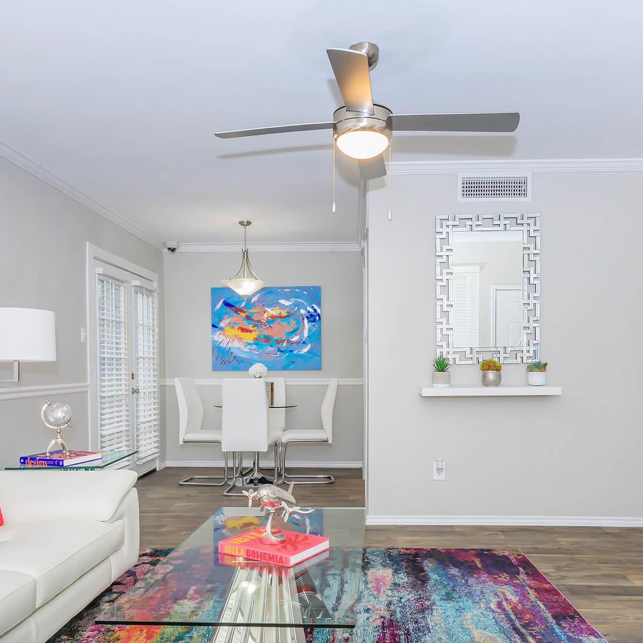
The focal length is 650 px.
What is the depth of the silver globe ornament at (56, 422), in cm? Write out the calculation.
Edge pixels: (55, 402), (51, 452)
Real size: about 27.8 cm
Apparent size = sqrt((55 - 51)^2 + (452 - 402)^2) = 50 px
Depth = focal length * real size / apparent size = 650 * 27.8 / 50 = 361.4 cm
